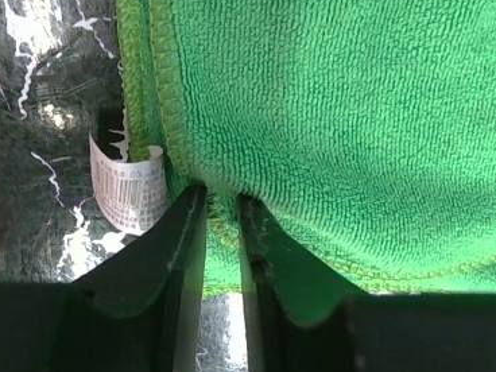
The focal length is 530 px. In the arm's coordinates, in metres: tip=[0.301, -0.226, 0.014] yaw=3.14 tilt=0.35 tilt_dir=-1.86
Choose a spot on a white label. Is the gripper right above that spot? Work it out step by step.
White label: pixel (131, 192)
Where the gripper would land: (220, 205)
Error right in the image ≈ -0.024 m
Error up in the image ≈ 0.010 m
Image right, in the arm's axes = (cos(yaw), sin(yaw)) = (cos(3.14), sin(3.14)) = (-1.000, 0.002)
Image up, in the arm's axes = (-sin(yaw), cos(yaw)) = (-0.002, -1.000)
Move = error right · image right + error up · image up = -0.024 · (-1.000, 0.002) + 0.010 · (-0.002, -1.000) = (0.024, -0.010) m
New position = tip + move = (0.301, -0.226) + (0.024, -0.010) = (0.325, -0.236) m
Length of the move = √(0.024² + (-0.010)²) = 0.026 m
Lined up (within 0.02 m)? 0.026 ≥ 0.02, so no
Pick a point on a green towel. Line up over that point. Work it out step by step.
Green towel: pixel (388, 11)
Where the gripper would land: (220, 205)
Error right in the image ≈ 0.039 m
Error up in the image ≈ 0.057 m
Image right, in the arm's axes = (cos(yaw), sin(yaw)) = (cos(3.14), sin(3.14)) = (-1.000, 0.002)
Image up, in the arm's axes = (-sin(yaw), cos(yaw)) = (-0.002, -1.000)
Move = error right · image right + error up · image up = 0.039 · (-1.000, 0.002) + 0.057 · (-0.002, -1.000) = (-0.039, -0.057) m
New position = tip + move = (0.301, -0.226) + (-0.039, -0.057) = (0.262, -0.283) m
Length of the move = √((-0.039)² + (-0.057)²) = 0.069 m
Lined up already (within 0.02 m)? 0.069 ≥ 0.02, so no
